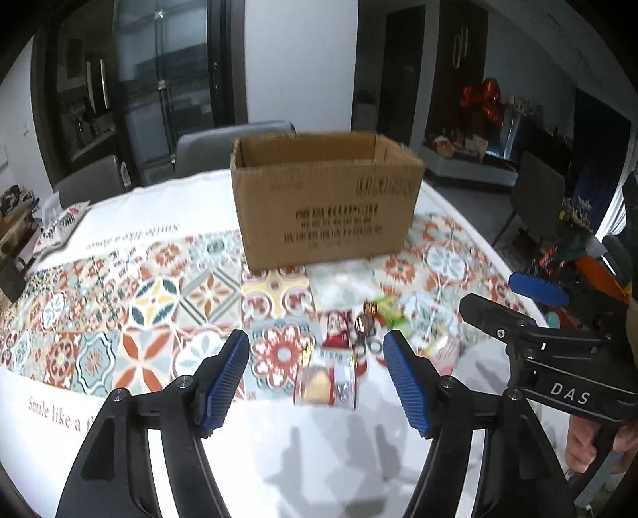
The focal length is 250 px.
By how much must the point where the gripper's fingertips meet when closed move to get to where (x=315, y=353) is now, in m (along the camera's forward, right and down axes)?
(0.114, -0.001, 0.051)

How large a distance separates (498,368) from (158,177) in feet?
6.027

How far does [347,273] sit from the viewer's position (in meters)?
0.341

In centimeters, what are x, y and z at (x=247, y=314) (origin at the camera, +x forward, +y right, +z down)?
(28.7, -8.3, 5.3)

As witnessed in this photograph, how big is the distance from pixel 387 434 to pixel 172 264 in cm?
37.5

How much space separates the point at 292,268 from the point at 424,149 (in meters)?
2.405

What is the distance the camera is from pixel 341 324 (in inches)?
10.24

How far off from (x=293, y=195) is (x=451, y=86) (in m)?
2.620

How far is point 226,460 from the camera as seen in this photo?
16.8 cm

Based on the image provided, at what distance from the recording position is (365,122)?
3.017 m

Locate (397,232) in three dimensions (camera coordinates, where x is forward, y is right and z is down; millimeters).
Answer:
(331, 115, -55)

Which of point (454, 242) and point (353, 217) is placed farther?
point (454, 242)

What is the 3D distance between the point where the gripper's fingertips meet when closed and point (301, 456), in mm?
144

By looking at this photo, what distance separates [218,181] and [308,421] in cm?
55.8

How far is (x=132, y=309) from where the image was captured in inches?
10.99

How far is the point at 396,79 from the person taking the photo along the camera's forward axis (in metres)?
2.249

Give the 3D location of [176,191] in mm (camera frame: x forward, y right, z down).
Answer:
(525, -355, -202)

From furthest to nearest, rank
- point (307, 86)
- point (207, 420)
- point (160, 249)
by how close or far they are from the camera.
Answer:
1. point (307, 86)
2. point (160, 249)
3. point (207, 420)

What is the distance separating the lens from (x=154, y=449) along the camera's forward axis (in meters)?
0.159

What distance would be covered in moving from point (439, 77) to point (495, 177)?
1.260 meters

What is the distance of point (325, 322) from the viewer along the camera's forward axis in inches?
11.18

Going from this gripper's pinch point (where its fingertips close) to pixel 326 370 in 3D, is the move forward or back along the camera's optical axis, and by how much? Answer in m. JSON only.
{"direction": "forward", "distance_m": 0.102}

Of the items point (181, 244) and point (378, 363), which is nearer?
point (378, 363)

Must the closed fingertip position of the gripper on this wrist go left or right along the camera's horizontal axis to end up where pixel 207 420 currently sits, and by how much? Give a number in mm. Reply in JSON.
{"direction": "left", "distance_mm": 35}

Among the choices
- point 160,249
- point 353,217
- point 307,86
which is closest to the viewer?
point 353,217

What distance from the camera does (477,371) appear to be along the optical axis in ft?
0.760

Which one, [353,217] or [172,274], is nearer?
[353,217]
